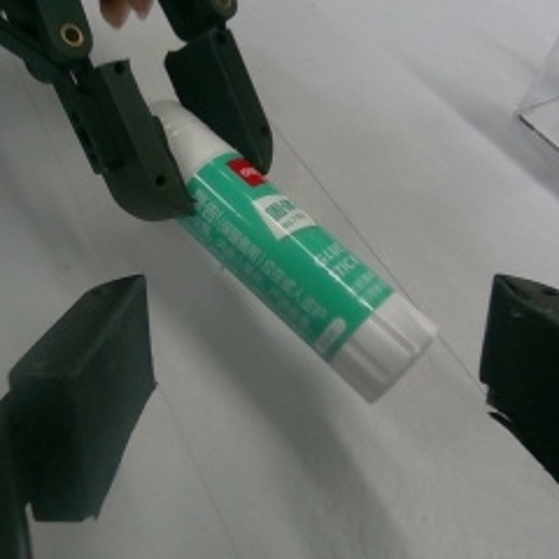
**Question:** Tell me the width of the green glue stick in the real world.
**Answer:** 2.4cm

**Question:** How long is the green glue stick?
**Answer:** 8.1cm

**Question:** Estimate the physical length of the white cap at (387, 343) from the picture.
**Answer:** 2.4cm

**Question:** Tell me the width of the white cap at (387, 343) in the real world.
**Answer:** 1.4cm

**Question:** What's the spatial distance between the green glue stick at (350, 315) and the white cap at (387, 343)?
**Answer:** 1.0cm

